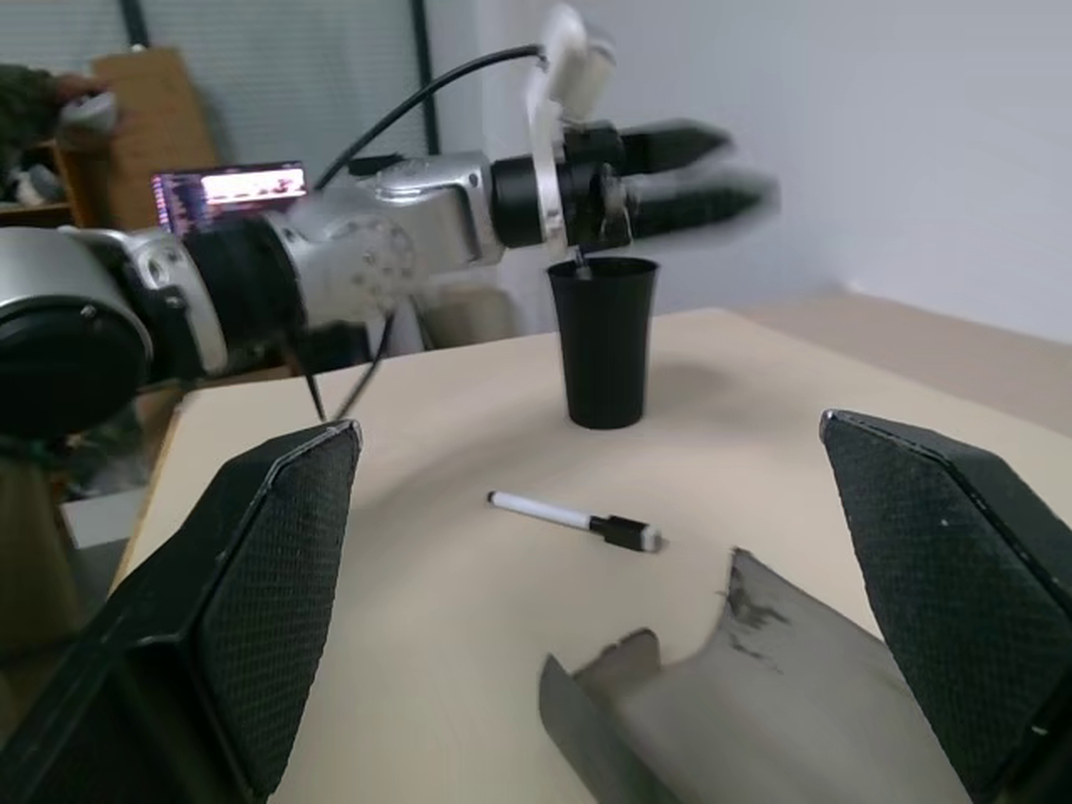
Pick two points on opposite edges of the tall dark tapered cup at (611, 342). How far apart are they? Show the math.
True size ≈ 6.4 cm
Edges: (561, 349), (647, 337)
Apparent size = √((647 - 561)² + (349 - 337)²) = 87 px
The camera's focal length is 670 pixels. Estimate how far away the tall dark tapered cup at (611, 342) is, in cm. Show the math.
Depth = focal length × true size / apparent size = 670 × 6.4 / 87 = 49.3 cm
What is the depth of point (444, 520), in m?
0.395
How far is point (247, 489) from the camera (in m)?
0.071
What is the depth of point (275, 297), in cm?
30.2
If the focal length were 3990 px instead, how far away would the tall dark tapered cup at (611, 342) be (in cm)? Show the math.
Depth = focal length × true size / apparent size = 3990 × 6.4 / 87 = 293.5 cm
